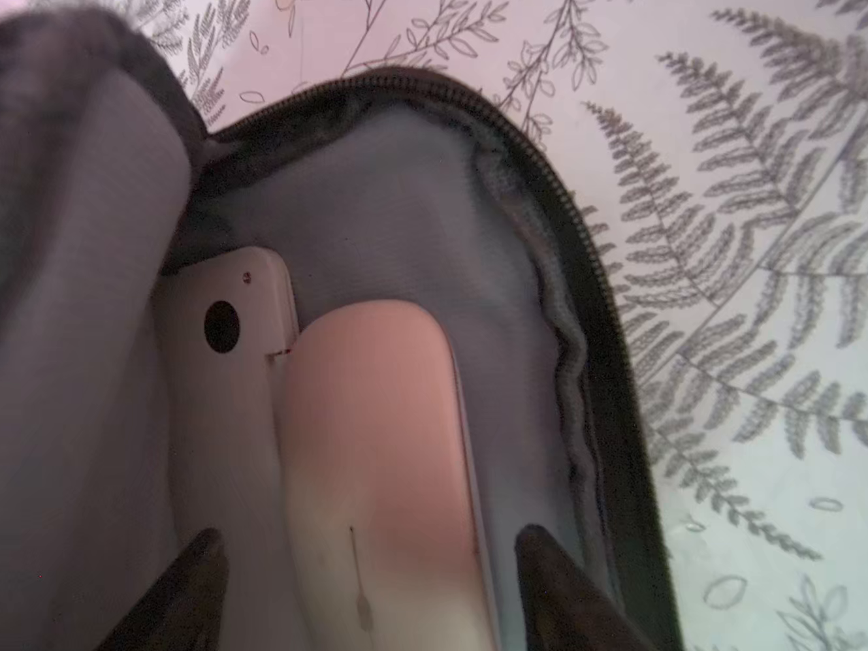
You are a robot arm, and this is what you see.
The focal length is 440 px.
After the white mouse at (373, 432) and the white flat slab at (224, 364) trade places, the white flat slab at (224, 364) ends up on which side of where it started in the image, right or left?
Right
If the image were rotated 180 degrees, which side would the white flat slab at (224, 364) be on, left or right?
Right
